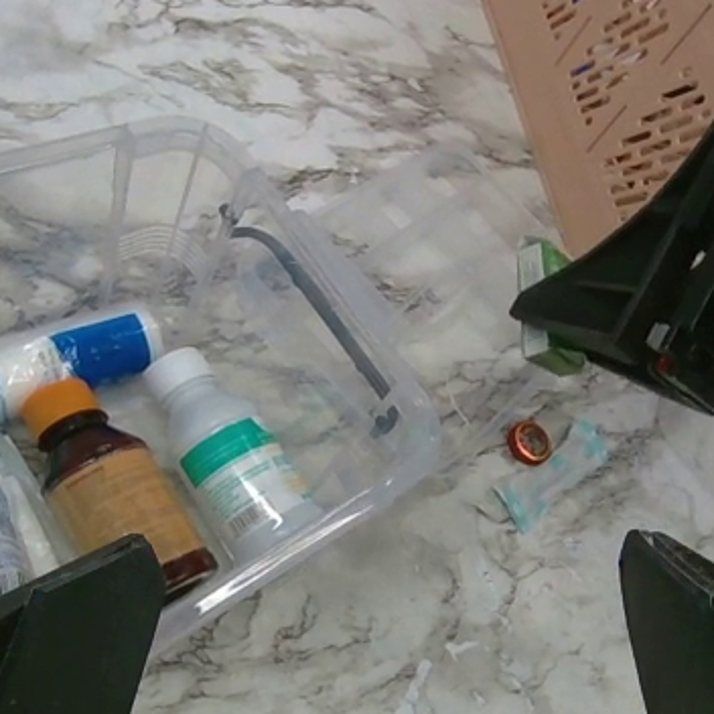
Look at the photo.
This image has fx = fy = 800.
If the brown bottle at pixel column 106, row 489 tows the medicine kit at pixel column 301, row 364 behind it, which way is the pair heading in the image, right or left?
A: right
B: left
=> B
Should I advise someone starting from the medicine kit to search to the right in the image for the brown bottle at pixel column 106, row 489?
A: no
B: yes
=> A
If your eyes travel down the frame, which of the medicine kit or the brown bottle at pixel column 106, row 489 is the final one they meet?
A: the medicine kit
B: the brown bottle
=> B
